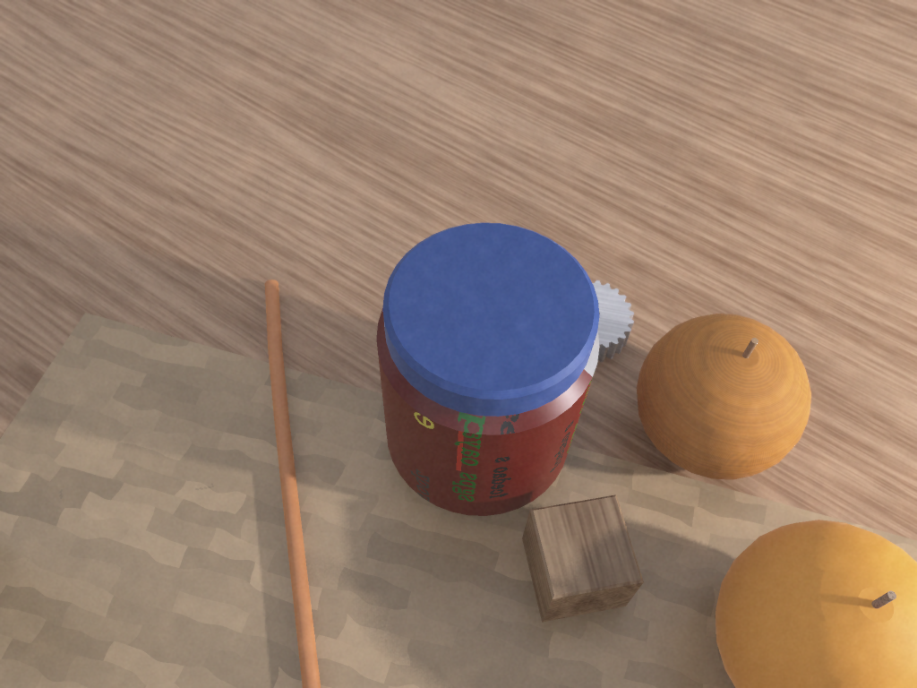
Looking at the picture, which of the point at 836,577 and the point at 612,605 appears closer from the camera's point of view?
the point at 836,577

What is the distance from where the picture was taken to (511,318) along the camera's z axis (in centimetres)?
26.1

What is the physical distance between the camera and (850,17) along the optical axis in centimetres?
51.3

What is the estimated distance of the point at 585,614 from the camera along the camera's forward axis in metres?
0.306

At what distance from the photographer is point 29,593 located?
0.305m

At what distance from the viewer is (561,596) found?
0.911 feet

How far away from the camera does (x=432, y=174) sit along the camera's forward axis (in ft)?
1.408

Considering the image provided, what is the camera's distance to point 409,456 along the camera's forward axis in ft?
0.985

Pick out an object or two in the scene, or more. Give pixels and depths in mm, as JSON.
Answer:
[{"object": "jar", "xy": [485, 365], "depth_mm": 251}]

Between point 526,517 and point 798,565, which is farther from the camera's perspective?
point 526,517

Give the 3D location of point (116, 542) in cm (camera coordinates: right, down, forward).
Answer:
(-13.4, 7.8, 31.7)

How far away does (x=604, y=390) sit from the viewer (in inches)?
14.18

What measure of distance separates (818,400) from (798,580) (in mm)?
130

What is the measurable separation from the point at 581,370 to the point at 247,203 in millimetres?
227

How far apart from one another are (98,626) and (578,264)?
21.9 centimetres

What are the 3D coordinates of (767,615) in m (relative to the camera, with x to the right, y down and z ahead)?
(0.097, 0.085, 0.253)

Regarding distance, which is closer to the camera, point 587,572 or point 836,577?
point 836,577

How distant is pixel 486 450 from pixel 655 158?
0.239 meters
